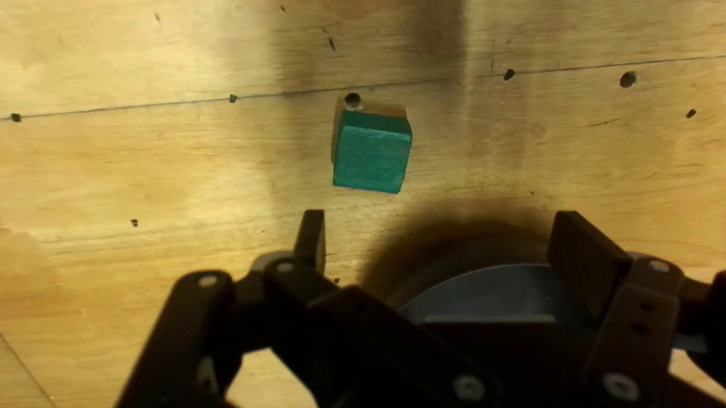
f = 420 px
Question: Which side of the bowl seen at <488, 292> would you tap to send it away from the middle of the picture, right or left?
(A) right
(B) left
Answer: (B)

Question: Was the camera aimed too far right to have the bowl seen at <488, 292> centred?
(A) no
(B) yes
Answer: (A)

